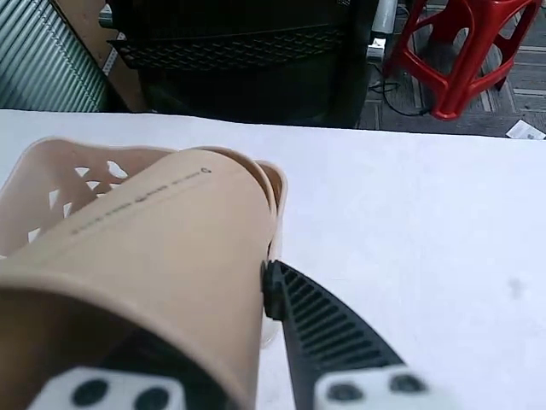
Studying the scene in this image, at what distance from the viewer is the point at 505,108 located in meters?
1.256

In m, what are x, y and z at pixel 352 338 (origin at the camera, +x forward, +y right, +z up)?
(0.093, 0.017, -0.032)

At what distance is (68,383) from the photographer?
0.074 metres

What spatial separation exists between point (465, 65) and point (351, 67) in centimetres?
62.7

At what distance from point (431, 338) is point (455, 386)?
0.037m

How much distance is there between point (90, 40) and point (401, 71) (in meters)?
0.974

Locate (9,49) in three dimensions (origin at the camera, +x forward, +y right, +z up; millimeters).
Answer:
(875, -621, 356)

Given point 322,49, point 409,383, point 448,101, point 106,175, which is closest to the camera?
point 409,383

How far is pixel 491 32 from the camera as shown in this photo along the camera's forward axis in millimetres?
1017

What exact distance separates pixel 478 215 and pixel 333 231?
136 millimetres

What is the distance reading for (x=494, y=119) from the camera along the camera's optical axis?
1236 mm

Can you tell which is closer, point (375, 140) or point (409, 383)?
point (409, 383)

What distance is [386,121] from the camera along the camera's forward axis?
1235 mm

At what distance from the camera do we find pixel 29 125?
428 millimetres

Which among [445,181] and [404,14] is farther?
[404,14]

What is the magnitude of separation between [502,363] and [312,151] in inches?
9.80

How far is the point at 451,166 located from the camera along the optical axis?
388 millimetres

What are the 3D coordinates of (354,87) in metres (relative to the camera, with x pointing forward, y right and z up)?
(0.696, 0.133, 0.213)

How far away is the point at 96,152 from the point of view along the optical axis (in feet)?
0.767

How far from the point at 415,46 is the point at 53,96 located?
45.02 inches

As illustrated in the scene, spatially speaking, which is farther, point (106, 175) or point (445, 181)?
point (445, 181)

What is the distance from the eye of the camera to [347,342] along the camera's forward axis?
9.2 cm

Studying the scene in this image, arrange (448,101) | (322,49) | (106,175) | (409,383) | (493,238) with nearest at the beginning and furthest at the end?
1. (409,383)
2. (106,175)
3. (493,238)
4. (322,49)
5. (448,101)
